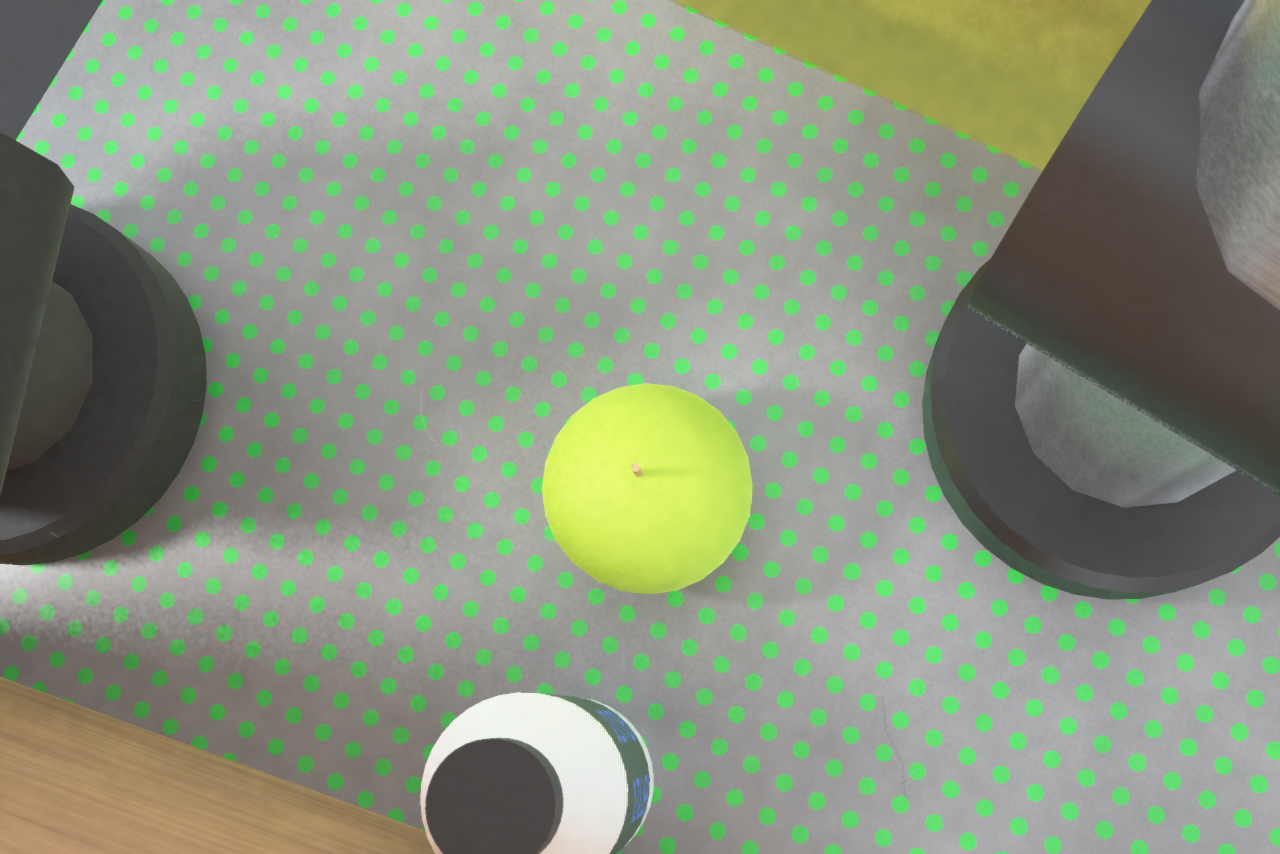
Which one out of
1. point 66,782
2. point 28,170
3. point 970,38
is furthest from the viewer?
point 970,38

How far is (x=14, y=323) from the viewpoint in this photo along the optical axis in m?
0.407

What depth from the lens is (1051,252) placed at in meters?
0.284

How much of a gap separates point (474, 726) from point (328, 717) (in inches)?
4.97

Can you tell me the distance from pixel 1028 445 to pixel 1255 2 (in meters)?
0.211

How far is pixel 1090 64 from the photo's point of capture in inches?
21.77

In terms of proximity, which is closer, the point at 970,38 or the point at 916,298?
the point at 916,298

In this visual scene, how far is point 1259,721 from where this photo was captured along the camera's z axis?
457 mm

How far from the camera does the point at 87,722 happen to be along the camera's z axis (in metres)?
0.463

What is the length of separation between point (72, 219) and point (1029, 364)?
304 mm

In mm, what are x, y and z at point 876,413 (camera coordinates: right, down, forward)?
(76, -4, 486)

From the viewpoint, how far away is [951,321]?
45.6cm

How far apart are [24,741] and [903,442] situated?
0.273m

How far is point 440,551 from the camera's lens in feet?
1.610

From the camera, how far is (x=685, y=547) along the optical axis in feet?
1.422

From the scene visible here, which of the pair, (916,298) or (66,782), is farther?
(916,298)

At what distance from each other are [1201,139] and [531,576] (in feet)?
0.907

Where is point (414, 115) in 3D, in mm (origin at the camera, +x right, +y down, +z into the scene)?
(-78, -108, 521)

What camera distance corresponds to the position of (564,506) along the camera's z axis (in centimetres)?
43.9

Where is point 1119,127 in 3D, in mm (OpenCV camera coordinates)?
(86, -54, 271)

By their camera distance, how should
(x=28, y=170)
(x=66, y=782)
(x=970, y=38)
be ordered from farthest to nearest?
(x=970, y=38) > (x=28, y=170) > (x=66, y=782)

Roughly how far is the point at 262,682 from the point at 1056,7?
1.169ft
